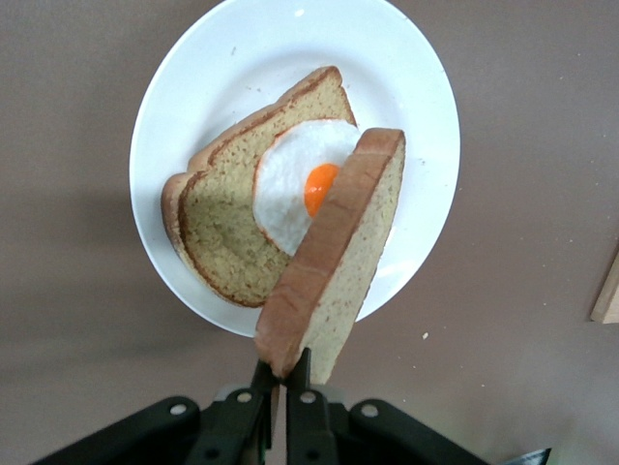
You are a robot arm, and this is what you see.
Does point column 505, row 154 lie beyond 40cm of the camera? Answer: no
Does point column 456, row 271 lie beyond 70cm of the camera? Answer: no
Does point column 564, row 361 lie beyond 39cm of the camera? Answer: yes
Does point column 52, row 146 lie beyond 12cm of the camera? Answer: yes
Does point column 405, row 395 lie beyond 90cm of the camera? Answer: no
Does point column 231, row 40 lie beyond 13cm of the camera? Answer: yes
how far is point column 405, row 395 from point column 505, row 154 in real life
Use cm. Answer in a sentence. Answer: From point column 505, row 154 to point column 405, row 395 it is 26.0cm.
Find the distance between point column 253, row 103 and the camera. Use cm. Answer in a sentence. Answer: Point column 253, row 103 is at a depth of 21.9cm.
